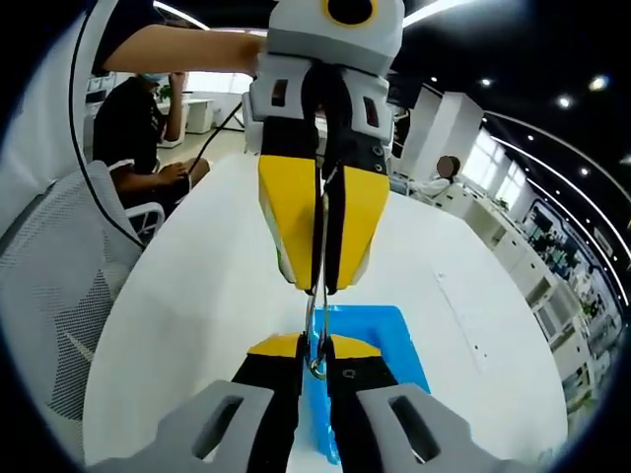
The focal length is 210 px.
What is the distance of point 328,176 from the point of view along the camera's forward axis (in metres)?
0.095

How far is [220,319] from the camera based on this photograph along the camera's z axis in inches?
8.46

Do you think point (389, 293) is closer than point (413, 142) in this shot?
Yes

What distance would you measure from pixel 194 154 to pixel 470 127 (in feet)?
15.858

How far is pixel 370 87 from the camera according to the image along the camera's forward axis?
0.096 metres

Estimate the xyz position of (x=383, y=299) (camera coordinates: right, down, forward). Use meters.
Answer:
(0.108, 0.095, 0.324)

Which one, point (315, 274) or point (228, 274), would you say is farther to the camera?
point (228, 274)

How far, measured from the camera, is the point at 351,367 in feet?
0.240

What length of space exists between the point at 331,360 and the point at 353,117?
0.111 m

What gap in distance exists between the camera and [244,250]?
1.042 ft

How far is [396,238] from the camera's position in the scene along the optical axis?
1.647 feet

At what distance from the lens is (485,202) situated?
2.403 meters

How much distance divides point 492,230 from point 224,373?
129.11 inches

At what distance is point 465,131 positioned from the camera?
2873 millimetres

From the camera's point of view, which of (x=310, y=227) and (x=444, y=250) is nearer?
(x=310, y=227)

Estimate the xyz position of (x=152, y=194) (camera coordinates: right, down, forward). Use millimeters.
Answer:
(-589, -167, 557)

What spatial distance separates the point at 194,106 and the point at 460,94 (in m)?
4.937

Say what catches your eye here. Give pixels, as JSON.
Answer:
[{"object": "tweezers", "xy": [325, 304]}]
